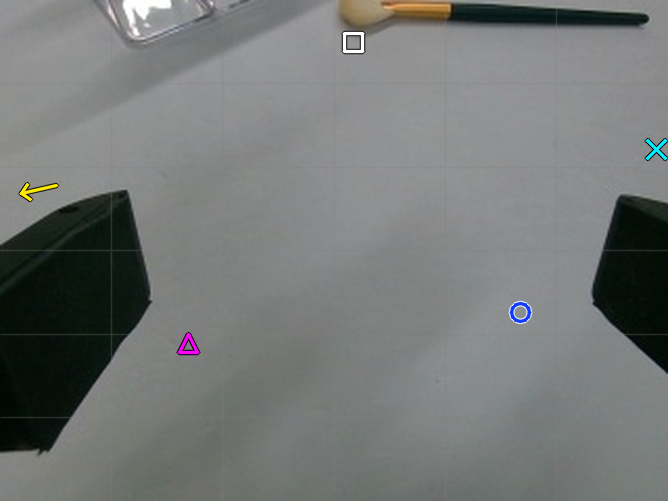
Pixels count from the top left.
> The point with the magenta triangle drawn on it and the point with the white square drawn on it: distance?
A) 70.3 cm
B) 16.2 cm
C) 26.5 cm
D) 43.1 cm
B) 16.2 cm
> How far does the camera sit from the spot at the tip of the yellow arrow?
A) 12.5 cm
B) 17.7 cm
B) 17.7 cm
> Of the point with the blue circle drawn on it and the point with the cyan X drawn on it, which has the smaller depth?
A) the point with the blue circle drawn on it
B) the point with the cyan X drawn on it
A) the point with the blue circle drawn on it
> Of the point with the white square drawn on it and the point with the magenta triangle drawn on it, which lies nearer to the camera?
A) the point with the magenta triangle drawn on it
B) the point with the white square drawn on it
A) the point with the magenta triangle drawn on it
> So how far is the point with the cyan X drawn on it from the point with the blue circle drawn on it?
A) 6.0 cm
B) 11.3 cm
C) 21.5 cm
B) 11.3 cm
